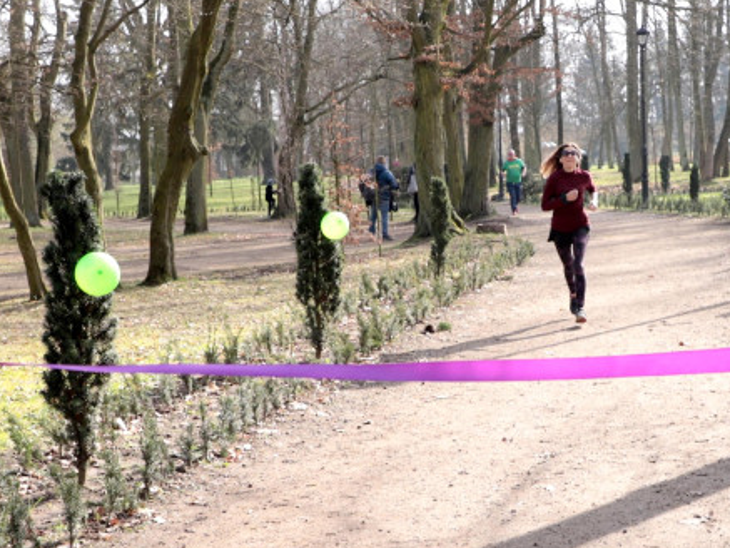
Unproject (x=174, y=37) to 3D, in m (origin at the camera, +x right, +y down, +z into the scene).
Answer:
(-5.21, -6.50, 31.80)

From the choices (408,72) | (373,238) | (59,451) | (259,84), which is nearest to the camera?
(59,451)

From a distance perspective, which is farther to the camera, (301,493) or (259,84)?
(259,84)

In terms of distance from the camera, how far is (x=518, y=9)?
87.5 feet

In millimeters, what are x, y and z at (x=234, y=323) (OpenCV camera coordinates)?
(-1458, 554, 12997)

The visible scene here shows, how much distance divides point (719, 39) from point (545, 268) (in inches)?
1160

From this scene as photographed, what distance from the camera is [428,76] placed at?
72.5 ft

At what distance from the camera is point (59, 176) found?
6.98 metres

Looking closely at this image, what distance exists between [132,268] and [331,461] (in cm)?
1497

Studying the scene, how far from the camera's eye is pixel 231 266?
2088 cm

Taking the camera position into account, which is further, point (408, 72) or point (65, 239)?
point (408, 72)

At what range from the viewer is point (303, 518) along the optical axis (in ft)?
20.0

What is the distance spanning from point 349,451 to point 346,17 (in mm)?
39261

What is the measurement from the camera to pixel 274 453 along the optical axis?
24.6ft

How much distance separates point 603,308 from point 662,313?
82 cm

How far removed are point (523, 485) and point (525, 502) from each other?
299mm

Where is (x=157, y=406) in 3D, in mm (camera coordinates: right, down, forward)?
(-1522, 979, 8558)

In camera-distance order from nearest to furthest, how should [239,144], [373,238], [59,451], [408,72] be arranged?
[59,451] < [373,238] < [408,72] < [239,144]

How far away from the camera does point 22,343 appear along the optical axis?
1211 centimetres

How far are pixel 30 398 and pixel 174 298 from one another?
20.4ft

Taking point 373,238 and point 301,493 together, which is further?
point 373,238

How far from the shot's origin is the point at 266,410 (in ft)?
27.3

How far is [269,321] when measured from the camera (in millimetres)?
12449
